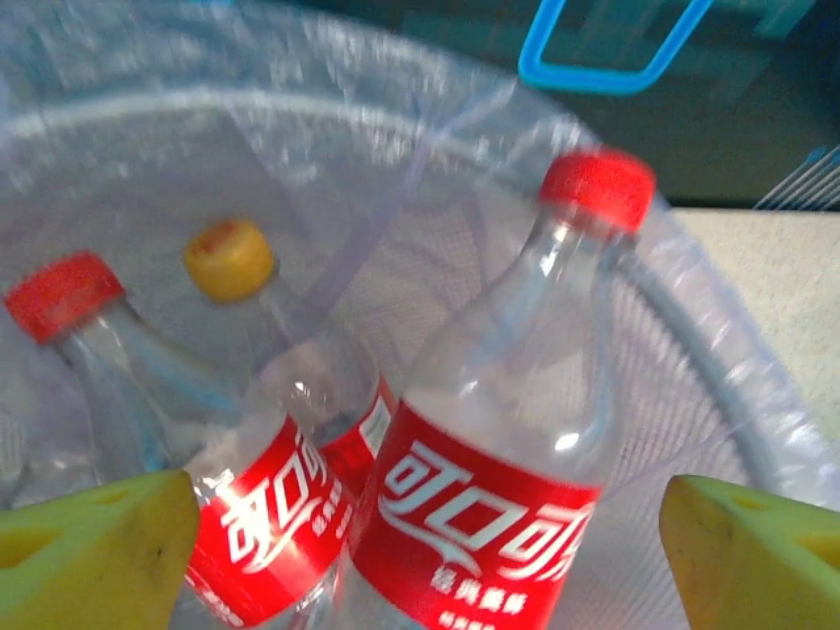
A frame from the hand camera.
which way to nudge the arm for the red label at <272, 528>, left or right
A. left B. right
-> A. left
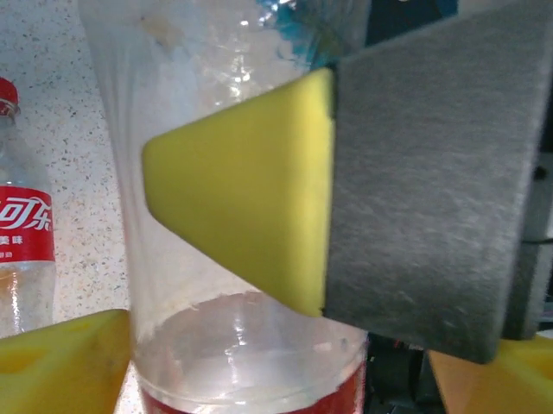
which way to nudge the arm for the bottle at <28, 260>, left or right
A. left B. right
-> A. left
